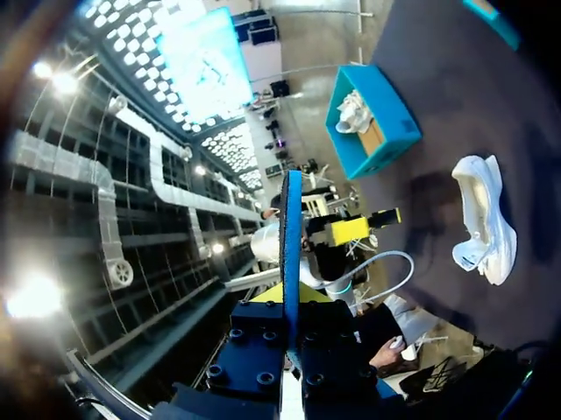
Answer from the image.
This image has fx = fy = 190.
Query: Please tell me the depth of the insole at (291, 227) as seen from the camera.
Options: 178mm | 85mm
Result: 85mm
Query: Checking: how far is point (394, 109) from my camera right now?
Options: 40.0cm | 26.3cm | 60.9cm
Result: 40.0cm
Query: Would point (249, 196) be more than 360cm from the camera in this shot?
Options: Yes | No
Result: Yes
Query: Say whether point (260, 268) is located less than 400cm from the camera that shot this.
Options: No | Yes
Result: No
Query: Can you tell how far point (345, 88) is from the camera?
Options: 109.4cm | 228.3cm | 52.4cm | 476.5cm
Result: 52.4cm
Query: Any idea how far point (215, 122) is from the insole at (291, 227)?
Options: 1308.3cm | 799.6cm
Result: 799.6cm
